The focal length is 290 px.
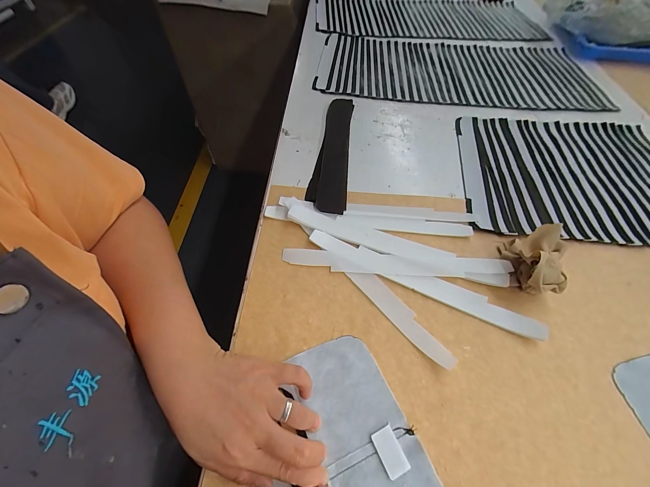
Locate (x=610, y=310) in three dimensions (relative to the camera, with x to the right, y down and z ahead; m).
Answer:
(0.303, 0.072, 0.311)

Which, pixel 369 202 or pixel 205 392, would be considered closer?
pixel 205 392

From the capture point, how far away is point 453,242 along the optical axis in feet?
1.204

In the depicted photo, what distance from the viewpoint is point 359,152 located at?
462 millimetres

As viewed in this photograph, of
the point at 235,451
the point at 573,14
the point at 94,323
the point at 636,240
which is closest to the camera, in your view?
the point at 94,323

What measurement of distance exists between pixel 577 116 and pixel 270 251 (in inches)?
22.35

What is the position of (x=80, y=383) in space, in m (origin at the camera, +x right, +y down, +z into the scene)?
(-0.137, 0.079, 0.165)

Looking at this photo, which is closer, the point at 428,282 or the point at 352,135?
the point at 428,282

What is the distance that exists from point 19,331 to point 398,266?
30.5 cm

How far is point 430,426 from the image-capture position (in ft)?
0.830

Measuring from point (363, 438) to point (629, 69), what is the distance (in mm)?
870

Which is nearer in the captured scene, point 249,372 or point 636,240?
point 249,372

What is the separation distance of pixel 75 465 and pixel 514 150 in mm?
614

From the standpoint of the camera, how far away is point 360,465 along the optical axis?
23.5 centimetres

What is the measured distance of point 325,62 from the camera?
76.1 centimetres

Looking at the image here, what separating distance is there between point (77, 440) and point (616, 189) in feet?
2.073

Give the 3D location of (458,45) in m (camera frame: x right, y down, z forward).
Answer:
(0.305, -0.452, 0.670)

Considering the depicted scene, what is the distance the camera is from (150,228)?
0.979ft

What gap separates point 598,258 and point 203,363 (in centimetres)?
44.0

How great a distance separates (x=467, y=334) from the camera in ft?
0.974

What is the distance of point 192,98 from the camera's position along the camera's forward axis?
46.37 inches

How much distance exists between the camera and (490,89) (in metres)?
0.603

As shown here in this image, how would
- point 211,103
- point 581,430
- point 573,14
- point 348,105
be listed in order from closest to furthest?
point 581,430 < point 348,105 < point 573,14 < point 211,103
